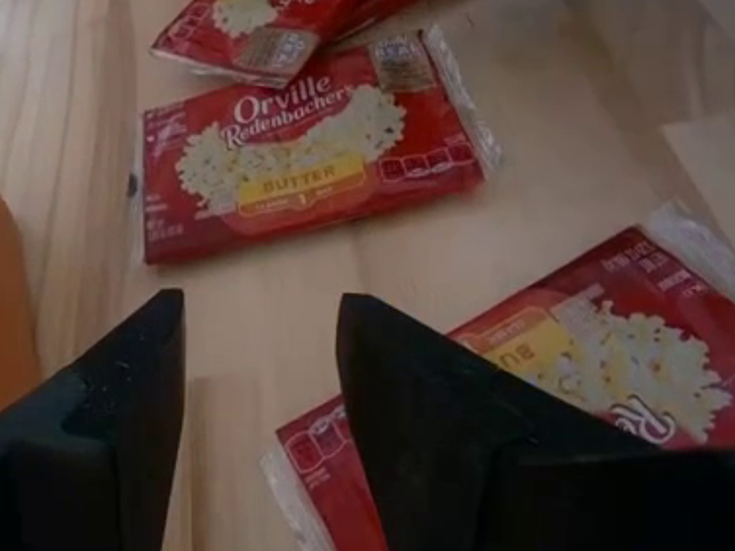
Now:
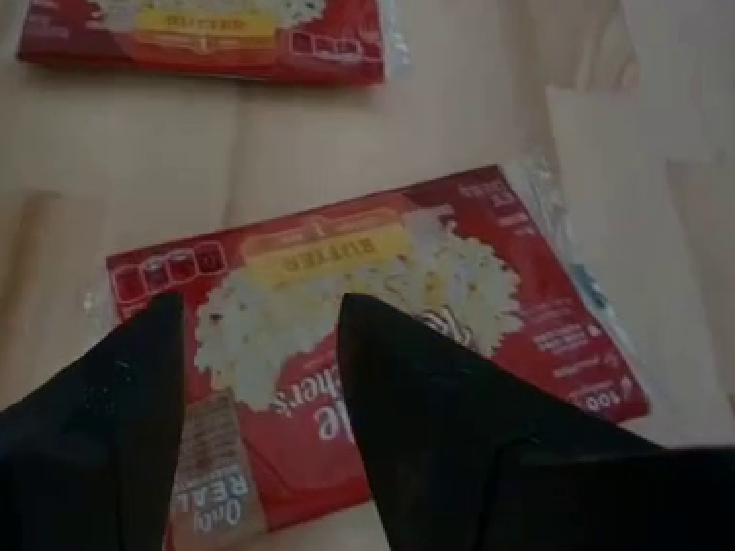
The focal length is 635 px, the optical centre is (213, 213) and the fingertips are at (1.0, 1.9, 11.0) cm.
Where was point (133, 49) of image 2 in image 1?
[242, 225]
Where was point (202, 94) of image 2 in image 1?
[317, 245]
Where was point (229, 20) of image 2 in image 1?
[319, 169]
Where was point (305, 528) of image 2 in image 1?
out of view
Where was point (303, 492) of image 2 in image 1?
out of view
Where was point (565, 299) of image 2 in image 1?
out of view
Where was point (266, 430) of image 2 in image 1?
out of view
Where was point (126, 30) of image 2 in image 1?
[231, 209]
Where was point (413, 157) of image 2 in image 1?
[541, 245]
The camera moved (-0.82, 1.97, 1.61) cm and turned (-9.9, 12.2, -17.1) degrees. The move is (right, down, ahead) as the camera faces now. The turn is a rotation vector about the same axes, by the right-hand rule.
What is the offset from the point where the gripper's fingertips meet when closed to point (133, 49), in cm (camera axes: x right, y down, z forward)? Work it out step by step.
Same point in image 1: (242, 225)
Lens distortion: small
Without the rotation = (242, 225) rotated by (9.9, -12.2, 17.1) degrees = (119, 103)
Shift in y = 103 - 49 = 54 px
Pixels from centre = 103 - 213 = -110 px
Depth = (focal length · move down - pixels from centre · move ahead) / shift = (635 · 1.97 - (-110) · 1.61) / 54 = (1250.95 - (-177.1)) / 54 = 1428.05 / 54 = 26.4 cm
Right of the camera = (x - centre x) · depth / focal length = (133 - 213) · 26.4 / 635 = -3.3 cm
Down from the camera = (y - centre y) · depth / focal length = (49 - 213) · 26.4 / 635 = -6.8 cm
Offset = (right, down, depth) - fingertips = (-3.3, -6.8, 26.4) - (1.0, 1.9, 11.0) = (-4.3, -8.7, 15.4) cm
Is that point where the fingertips would close? no
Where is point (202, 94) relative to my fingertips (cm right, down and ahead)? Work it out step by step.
Same point in image 1: (317, 245)
Lens distortion: small
Without the rotation = (317, 245) rotated by (9.9, -12.2, 17.1) degrees = (185, 145)
Shift in y = 145 - 94 = 51 px
Pixels from centre = 145 - 213 = -68 px
Depth = (focal length · move down - pixels from centre · move ahead) / shift = (635 · 1.97 - (-68) · 1.61) / 51 = (1250.95 - (-109.48)) / 51 = 1360.43 / 51 = 26.7 cm
Right of the camera = (x - centre x) · depth / focal length = (202 - 213) · 26.7 / 635 = -0.5 cm
Down from the camera = (y - centre y) · depth / focal length = (94 - 213) · 26.7 / 635 = -5.0 cm
Offset = (right, down, depth) - fingertips = (-0.5, -5.0, 26.7) - (1.0, 1.9, 11.0) = (-1.5, -6.9, 15.7) cm
Is that point where the fingertips would close? no
